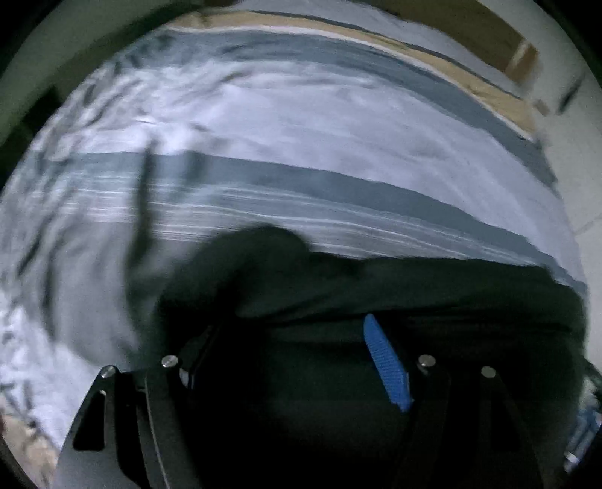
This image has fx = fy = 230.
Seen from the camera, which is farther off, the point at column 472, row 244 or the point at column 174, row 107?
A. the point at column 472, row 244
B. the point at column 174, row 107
B. the point at column 174, row 107
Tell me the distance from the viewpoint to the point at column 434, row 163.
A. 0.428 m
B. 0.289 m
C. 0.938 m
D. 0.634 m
B. 0.289 m
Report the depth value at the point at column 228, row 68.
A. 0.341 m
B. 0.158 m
A. 0.341 m
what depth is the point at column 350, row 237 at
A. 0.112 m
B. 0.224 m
B. 0.224 m
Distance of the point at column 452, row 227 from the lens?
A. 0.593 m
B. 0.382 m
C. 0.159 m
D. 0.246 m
D. 0.246 m
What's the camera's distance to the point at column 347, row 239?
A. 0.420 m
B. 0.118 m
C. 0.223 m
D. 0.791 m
C. 0.223 m
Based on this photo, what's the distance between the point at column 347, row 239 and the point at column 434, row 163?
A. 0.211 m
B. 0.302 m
A. 0.211 m
